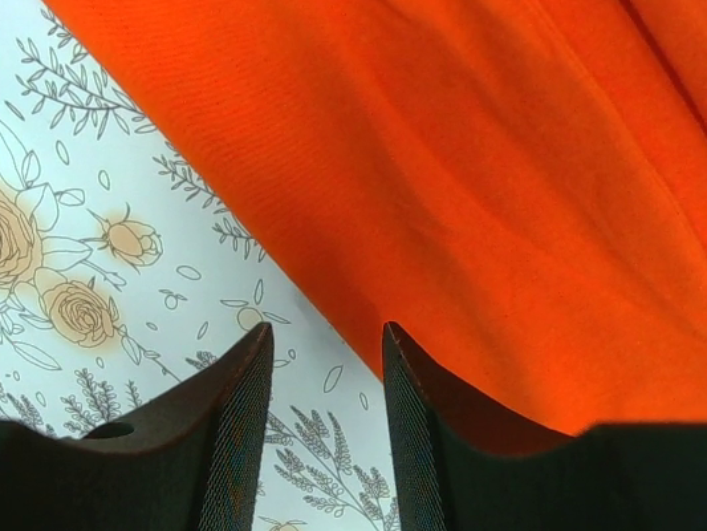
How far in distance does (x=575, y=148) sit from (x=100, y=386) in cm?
18.2

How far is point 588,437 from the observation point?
0.036 meters

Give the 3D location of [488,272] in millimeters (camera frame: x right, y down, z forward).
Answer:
(39, 2, 152)

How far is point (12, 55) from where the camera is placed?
15.0 cm

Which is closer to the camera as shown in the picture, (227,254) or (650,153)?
(650,153)

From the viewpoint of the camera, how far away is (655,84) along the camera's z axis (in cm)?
13.0

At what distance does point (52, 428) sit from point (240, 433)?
0.514ft

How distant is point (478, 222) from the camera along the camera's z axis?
0.482 feet

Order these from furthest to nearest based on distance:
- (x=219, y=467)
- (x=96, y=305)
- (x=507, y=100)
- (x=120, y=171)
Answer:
1. (x=96, y=305)
2. (x=120, y=171)
3. (x=507, y=100)
4. (x=219, y=467)

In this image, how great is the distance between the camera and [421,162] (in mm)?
143

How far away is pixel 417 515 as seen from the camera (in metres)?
0.086

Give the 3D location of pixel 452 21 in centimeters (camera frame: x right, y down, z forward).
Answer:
(2.4, -5.9, 12.7)

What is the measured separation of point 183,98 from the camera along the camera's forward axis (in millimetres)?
143

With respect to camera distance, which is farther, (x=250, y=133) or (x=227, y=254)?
(x=227, y=254)

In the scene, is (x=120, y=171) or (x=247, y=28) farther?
(x=120, y=171)

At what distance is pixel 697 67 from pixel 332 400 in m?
0.141

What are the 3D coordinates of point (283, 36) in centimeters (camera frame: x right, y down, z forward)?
(-1.8, -6.0, 13.5)

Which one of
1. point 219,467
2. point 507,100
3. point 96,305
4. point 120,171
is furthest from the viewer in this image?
point 96,305

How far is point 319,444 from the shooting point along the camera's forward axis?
191 millimetres

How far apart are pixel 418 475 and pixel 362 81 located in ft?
0.320

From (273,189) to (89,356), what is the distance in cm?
10.3

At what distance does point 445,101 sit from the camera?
13.6cm

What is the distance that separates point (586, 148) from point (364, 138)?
5.7cm
